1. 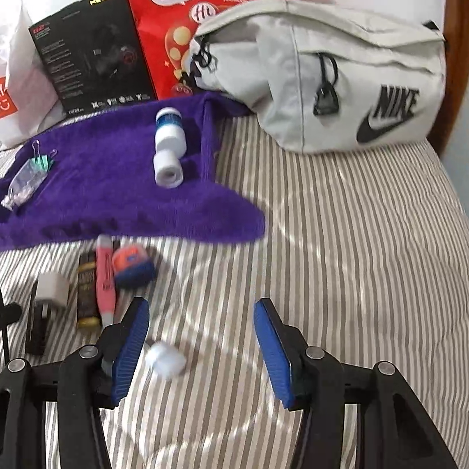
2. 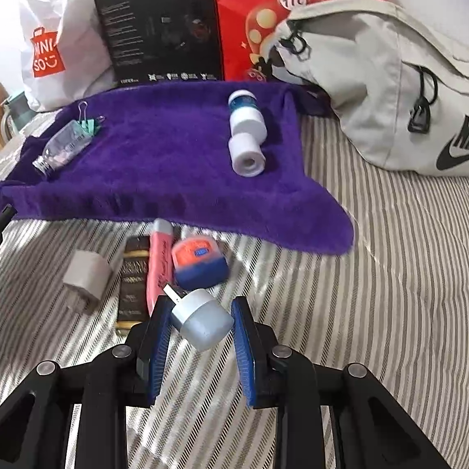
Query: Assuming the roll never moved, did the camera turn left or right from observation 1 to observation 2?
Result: left
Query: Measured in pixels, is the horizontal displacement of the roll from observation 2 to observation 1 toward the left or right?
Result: left
